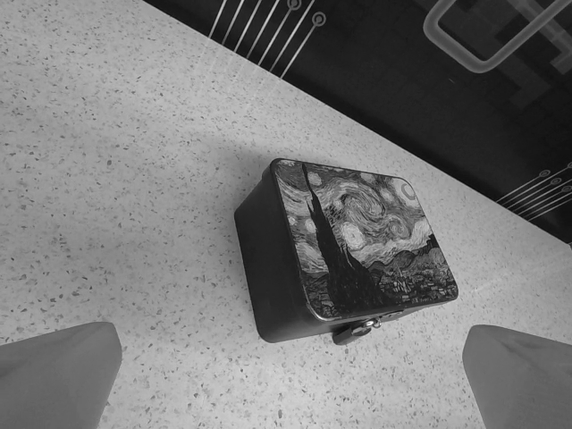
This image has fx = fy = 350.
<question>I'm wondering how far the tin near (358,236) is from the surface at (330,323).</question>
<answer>79 mm</answer>
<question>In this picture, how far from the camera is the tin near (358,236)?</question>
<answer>277 mm</answer>
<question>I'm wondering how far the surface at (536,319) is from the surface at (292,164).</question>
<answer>483 mm</answer>
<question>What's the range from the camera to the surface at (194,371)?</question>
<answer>235 mm</answer>
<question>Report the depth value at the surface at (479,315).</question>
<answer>444 mm</answer>
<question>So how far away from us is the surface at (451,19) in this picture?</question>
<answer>433 mm</answer>
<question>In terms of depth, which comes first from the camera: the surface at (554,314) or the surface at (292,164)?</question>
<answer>The surface at (292,164)</answer>
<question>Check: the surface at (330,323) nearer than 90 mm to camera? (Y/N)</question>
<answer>N</answer>
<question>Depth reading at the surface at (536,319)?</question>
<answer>516 mm</answer>
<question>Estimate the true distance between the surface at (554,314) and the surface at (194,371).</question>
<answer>591 mm</answer>
